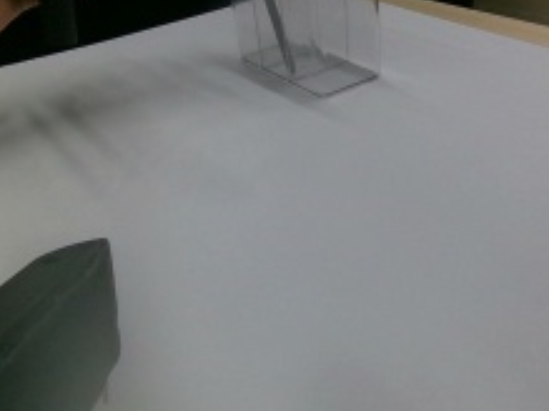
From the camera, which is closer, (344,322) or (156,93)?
(344,322)

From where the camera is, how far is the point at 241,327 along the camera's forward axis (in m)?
0.23

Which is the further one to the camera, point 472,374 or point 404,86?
point 404,86

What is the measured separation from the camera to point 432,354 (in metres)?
0.20

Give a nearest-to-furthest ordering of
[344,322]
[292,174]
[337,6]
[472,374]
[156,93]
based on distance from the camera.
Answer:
[472,374] < [344,322] < [292,174] < [337,6] < [156,93]

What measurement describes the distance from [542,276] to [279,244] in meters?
0.12

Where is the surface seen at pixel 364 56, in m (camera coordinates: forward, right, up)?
(0.412, 0.068, 0.112)

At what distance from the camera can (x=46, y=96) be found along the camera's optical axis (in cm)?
49.1

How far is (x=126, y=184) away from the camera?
343 mm

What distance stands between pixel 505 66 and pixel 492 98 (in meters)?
0.06

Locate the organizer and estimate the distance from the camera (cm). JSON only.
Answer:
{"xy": [317, 23], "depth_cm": 38.5}

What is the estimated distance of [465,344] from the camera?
7.94 inches

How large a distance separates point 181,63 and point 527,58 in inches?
11.63

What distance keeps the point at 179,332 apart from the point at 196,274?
0.119 feet

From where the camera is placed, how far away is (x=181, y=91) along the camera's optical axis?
1.494ft

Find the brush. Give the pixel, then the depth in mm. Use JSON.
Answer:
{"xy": [271, 3], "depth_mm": 402}

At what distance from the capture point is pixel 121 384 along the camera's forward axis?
0.21 m

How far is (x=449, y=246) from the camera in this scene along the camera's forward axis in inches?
9.80

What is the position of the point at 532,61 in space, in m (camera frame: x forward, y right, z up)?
(0.408, 0.197, 0.110)
